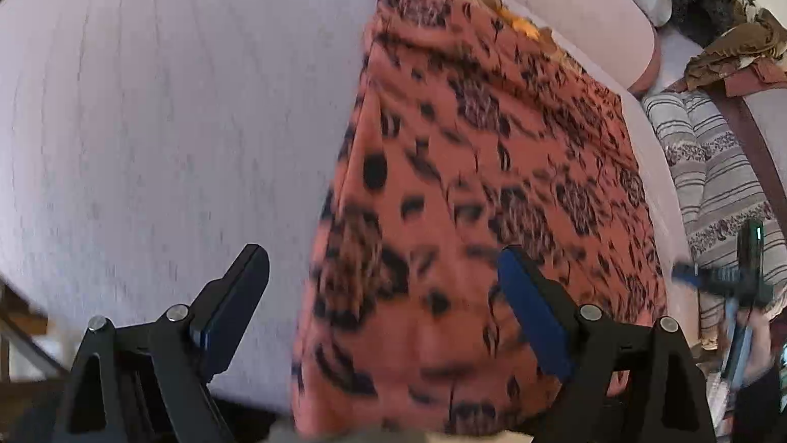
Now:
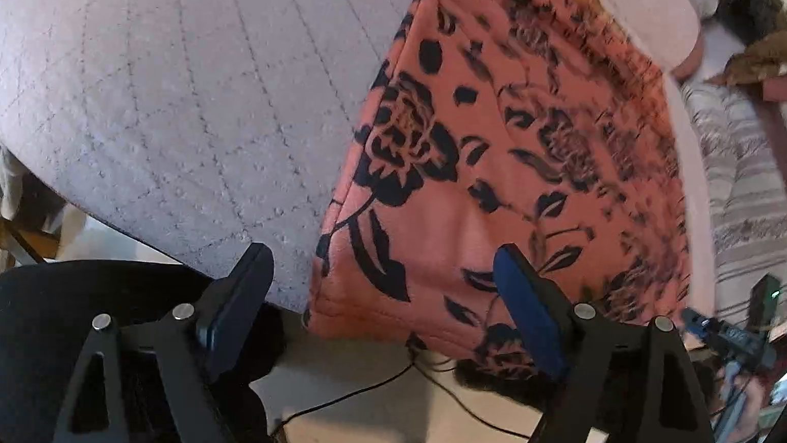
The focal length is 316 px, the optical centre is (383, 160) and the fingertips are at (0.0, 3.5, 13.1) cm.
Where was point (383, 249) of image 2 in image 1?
[348, 366]
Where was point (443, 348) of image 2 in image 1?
[414, 425]
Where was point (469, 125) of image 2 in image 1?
[417, 236]
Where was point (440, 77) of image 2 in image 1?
[385, 194]
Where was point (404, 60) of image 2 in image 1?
[349, 185]
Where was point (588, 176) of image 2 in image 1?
[544, 246]
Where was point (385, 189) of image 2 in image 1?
[342, 318]
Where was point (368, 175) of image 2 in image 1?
[325, 312]
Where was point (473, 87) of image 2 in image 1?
[420, 193]
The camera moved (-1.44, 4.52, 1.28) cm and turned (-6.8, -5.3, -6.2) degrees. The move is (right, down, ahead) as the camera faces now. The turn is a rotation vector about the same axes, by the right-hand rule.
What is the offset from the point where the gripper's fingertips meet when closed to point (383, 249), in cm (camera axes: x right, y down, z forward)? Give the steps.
Match in image 1: (348, 366)
Lens distortion: too large to triangulate
Depth by eye ≈ 12.8 cm
Right of the camera = (x − centre x) × depth / focal length = (383 − 383) × 12.8 / 316 = 0.0 cm
Down from the camera = (y − centre y) × depth / focal length = (249 − 160) × 12.8 / 316 = 3.6 cm
From the fingertips = (right, down, depth) − fingertips = (0.0, 3.6, 12.8) − (0.0, 3.5, 13.1) = (0.0, 0.1, -0.3) cm
Would the fingertips close on that exact spot? yes
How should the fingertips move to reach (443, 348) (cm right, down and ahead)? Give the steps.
Match in image 1: (414, 425)
Lens distortion: too large to triangulate
Depth by eye ≈ 13.6 cm
Right of the camera ≈ 3.0 cm
Down from the camera ≈ 9.4 cm
From the fingertips = (right, down, depth) − fingertips = (3.0, 9.4, 13.6) − (0.0, 3.5, 13.1) = (3.0, 5.9, 0.5) cm
Would the fingertips close on that exact spot? no
